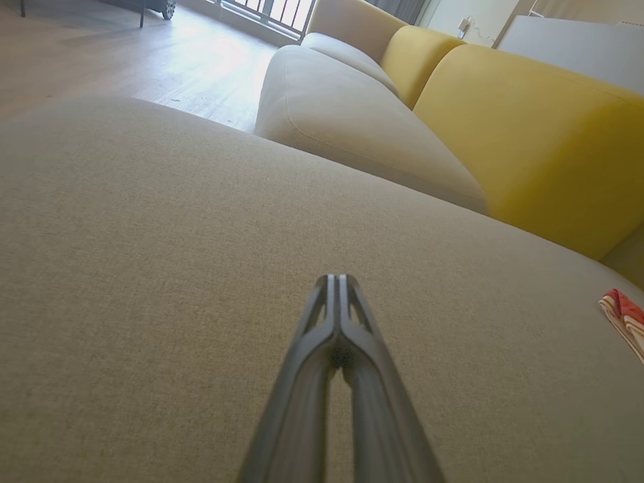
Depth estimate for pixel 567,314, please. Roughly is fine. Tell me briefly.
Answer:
357 millimetres from the camera.
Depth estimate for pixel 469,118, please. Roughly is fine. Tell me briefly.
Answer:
1118 millimetres from the camera.
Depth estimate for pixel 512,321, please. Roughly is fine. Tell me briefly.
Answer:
305 millimetres from the camera.
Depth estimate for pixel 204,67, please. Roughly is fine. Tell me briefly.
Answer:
1914 millimetres from the camera.
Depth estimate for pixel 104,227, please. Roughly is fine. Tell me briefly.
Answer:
224 millimetres from the camera.
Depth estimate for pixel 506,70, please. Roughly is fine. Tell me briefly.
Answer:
1025 millimetres from the camera.
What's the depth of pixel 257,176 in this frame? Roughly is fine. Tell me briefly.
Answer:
Somewhere near 345 millimetres.
